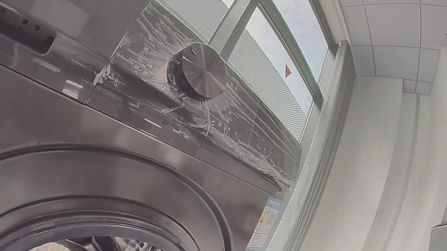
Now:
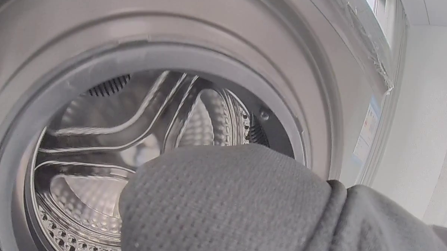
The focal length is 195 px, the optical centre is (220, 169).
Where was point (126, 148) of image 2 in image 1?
hidden
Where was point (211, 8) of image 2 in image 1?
[99, 184]
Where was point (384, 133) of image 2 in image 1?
[322, 178]
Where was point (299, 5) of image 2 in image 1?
[182, 162]
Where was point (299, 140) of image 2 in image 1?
out of view
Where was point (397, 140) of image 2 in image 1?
[334, 184]
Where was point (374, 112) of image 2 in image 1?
[273, 209]
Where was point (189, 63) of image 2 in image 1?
[83, 232]
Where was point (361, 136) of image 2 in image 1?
[257, 231]
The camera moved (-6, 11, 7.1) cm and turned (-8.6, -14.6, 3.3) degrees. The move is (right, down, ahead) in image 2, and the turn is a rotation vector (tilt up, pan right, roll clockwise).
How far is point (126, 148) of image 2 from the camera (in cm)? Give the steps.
Match in image 1: hidden, so can't triangulate
Depth by eye ≈ 37.6 cm
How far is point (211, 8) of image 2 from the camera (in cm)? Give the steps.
Match in image 1: (99, 184)
Lens distortion: too large to triangulate
Depth by eye ≈ 11.6 cm
